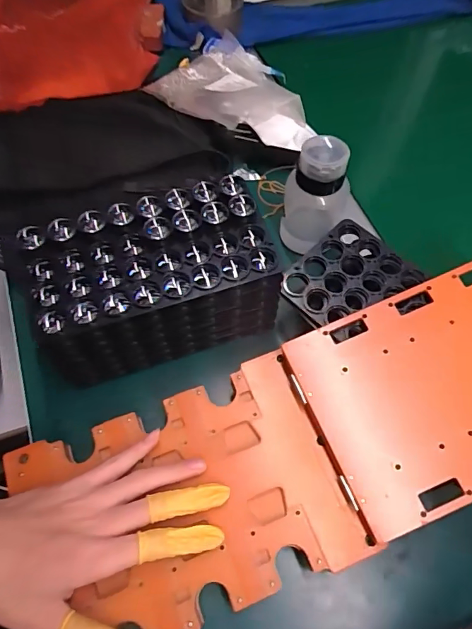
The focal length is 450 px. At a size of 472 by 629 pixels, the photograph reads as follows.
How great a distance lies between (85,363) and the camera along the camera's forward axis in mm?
382

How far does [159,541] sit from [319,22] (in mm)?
731

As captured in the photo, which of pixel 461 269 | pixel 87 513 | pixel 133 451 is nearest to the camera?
pixel 87 513

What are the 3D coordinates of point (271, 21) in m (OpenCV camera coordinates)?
(0.055, -0.450, 0.691)

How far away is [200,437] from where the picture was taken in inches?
14.11

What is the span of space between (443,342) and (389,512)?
0.138 metres

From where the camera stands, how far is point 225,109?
544mm

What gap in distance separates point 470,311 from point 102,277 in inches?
11.70

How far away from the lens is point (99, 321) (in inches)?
13.03

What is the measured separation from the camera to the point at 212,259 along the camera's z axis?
35.5cm

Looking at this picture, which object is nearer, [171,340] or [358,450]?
[358,450]

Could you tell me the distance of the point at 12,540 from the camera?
29.0cm

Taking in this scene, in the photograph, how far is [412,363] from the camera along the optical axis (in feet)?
1.159

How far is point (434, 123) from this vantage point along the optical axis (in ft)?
2.747

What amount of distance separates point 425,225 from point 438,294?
2.130 feet

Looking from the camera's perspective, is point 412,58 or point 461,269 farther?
point 412,58

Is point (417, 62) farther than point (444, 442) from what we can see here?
Yes

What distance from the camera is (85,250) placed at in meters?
0.357

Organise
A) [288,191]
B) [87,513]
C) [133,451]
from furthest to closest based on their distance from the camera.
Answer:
[288,191] → [133,451] → [87,513]

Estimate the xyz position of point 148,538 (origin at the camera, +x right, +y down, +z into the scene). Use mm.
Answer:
(-58, 150, 299)

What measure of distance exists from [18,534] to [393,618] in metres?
0.270

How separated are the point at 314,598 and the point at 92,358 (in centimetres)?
25.6

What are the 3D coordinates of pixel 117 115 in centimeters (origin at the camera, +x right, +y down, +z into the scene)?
(-13.6, -22.8, 51.7)
